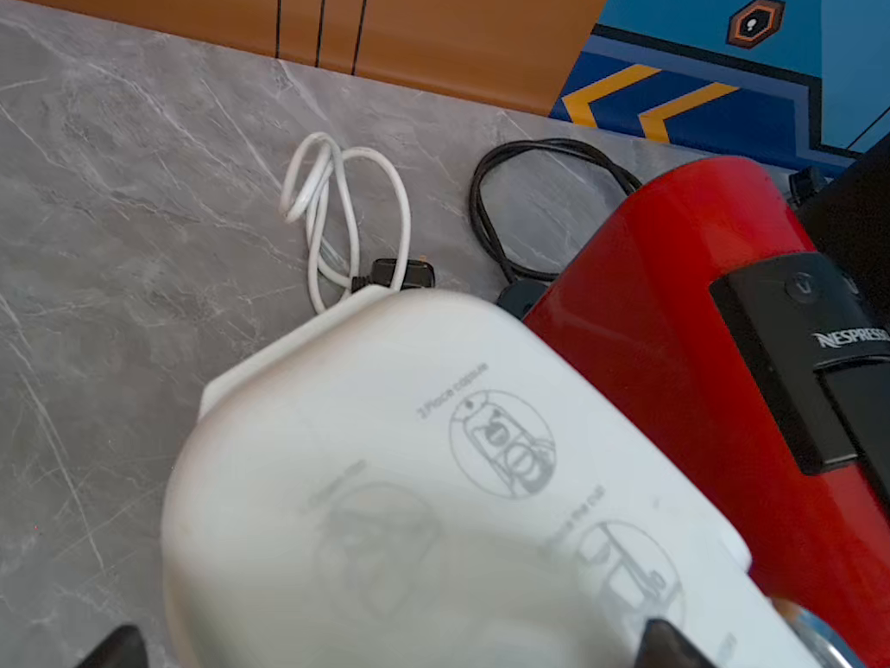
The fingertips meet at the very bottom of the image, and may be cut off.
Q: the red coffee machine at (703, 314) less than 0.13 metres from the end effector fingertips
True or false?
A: false
